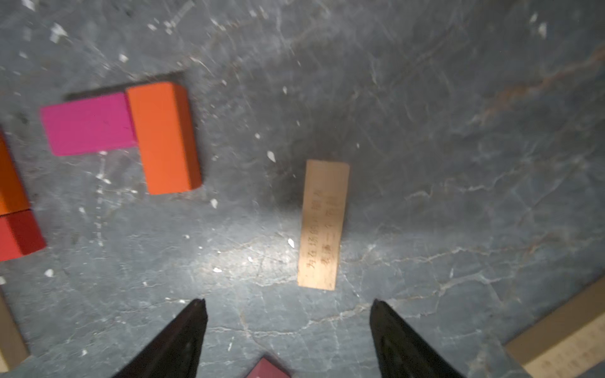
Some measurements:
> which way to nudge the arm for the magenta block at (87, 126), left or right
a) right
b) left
b) left
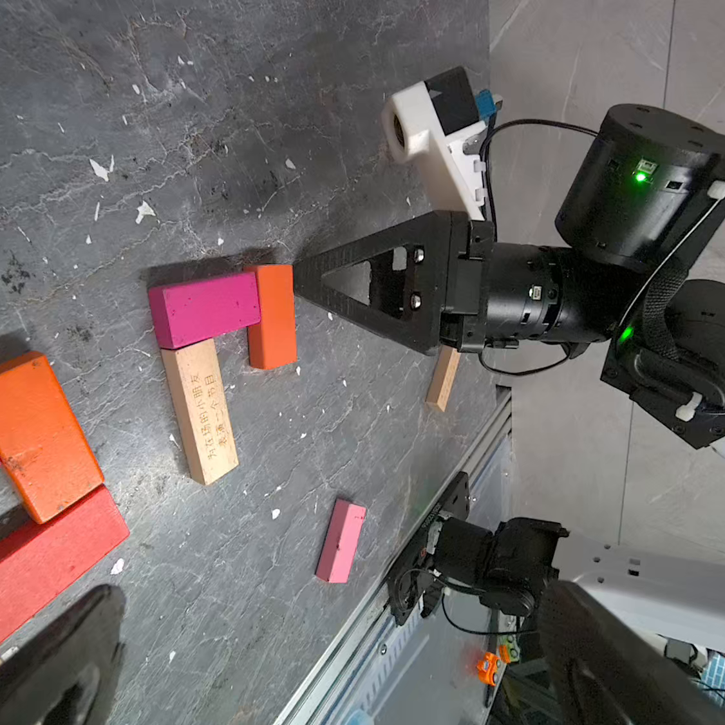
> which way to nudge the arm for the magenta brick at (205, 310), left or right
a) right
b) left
b) left
